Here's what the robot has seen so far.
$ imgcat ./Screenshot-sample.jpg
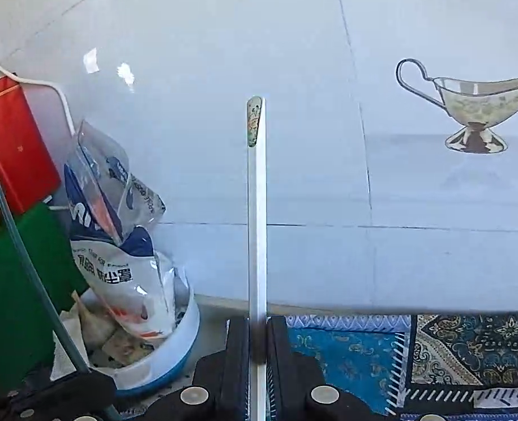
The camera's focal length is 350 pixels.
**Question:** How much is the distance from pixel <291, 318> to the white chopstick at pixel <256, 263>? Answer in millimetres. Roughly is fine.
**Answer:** 304 mm

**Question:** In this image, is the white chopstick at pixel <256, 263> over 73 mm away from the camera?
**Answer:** yes

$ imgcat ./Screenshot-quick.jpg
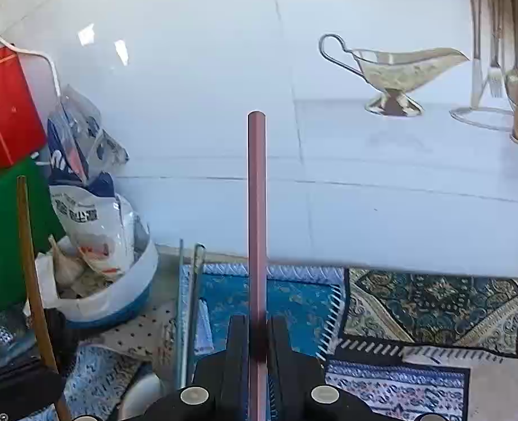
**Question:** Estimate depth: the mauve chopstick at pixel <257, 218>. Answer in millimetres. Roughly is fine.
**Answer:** 128 mm

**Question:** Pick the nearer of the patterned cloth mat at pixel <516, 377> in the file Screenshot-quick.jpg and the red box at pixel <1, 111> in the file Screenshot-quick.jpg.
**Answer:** the patterned cloth mat

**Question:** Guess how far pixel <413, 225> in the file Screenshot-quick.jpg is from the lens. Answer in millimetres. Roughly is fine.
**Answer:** 362 mm

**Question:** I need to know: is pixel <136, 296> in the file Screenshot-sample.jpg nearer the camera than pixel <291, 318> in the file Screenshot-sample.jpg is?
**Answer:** yes

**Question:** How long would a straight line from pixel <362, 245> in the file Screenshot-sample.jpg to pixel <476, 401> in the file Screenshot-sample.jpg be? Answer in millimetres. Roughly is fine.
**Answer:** 227 mm

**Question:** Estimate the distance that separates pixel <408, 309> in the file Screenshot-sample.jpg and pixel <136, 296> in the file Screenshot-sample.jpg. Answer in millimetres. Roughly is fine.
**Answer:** 307 mm

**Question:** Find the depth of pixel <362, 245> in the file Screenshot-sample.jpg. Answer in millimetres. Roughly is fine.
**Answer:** 347 mm

